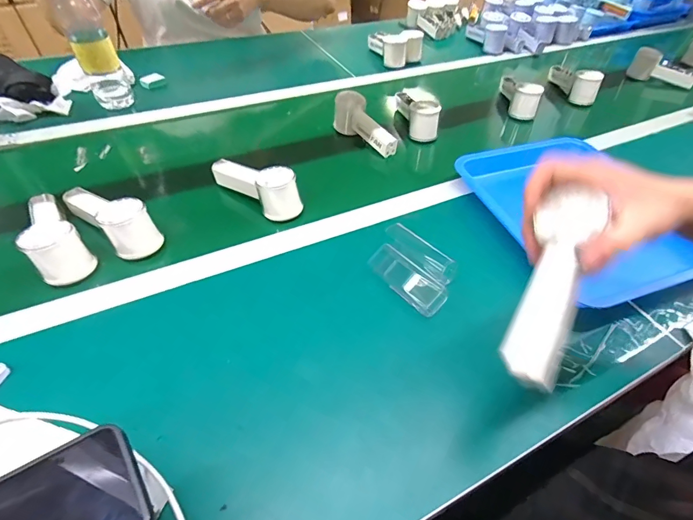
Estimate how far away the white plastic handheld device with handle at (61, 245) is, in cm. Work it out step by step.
Endpoints: (29, 199), (84, 278)
Actual span ≈ 12.0 cm
Span in pixels = √((84 - 29)² + (278 - 199)²) = 96 px
Focal length ≈ 390 px
Depth = focal length · actual span / span in pixels = 390 · 12.0 / 96 = 48.8 cm
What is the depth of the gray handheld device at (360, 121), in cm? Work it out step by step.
Endpoints: (334, 105), (398, 140)
Actual span ≈ 13.4 cm
Span in pixels = √((398 - 334)² + (140 - 105)²) = 73 px
Depth = focal length · actual span / span in pixels = 390 · 13.4 / 73 = 71.6 cm
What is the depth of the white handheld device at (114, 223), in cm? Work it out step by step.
Endpoints: (75, 187), (150, 256)
Actual span ≈ 13.3 cm
Span in pixels = √((150 - 75)² + (256 - 187)²) = 102 px
Depth = focal length · actual span / span in pixels = 390 · 13.3 / 102 = 50.9 cm
